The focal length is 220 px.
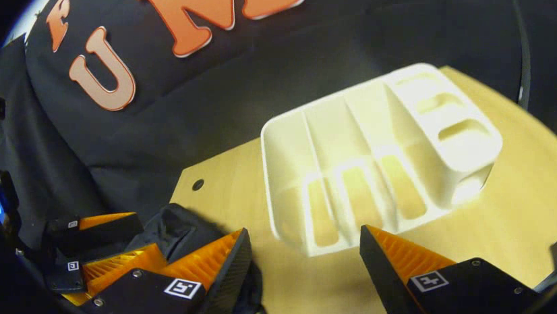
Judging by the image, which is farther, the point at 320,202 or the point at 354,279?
the point at 320,202

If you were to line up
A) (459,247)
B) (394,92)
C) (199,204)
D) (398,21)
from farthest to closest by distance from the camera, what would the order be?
1. (199,204)
2. (398,21)
3. (394,92)
4. (459,247)

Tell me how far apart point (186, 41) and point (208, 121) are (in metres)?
0.30

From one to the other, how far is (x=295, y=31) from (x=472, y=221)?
1.904 feet

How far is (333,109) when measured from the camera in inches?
14.80

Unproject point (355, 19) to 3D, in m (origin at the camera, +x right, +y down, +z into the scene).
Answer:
(0.182, -0.383, 0.410)

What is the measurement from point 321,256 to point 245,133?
0.51 m

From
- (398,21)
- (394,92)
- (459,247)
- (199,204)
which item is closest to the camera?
(459,247)

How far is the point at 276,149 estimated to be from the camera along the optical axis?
1.385ft

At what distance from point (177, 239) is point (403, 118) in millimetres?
567

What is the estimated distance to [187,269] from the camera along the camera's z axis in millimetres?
97

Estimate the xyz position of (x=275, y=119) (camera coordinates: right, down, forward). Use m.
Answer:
(-0.006, -0.079, 0.396)

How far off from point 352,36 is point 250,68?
11.17 inches

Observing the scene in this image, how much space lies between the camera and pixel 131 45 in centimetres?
41.6

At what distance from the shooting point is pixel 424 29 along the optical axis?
0.41 metres

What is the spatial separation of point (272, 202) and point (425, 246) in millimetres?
254

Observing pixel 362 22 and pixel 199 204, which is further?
pixel 199 204

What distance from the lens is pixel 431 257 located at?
0.273 ft

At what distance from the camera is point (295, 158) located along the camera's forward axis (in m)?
0.46

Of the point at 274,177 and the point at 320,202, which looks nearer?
the point at 274,177

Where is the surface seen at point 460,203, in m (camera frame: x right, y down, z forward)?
(0.292, 0.093, 0.253)

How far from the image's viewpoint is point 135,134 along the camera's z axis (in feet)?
2.22

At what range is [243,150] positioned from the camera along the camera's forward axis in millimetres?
738
